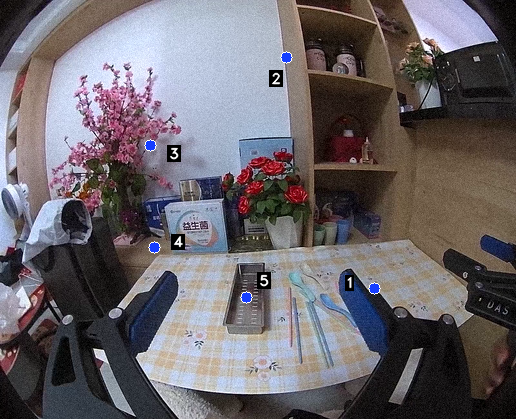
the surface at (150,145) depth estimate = 103.9 centimetres.
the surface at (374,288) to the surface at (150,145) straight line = 133.3 centimetres.
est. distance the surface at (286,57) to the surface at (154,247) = 126.1 centimetres.
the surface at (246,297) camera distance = 56.2 centimetres.
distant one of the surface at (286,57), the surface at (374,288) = The surface at (286,57).
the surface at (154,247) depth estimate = 98.3 centimetres.
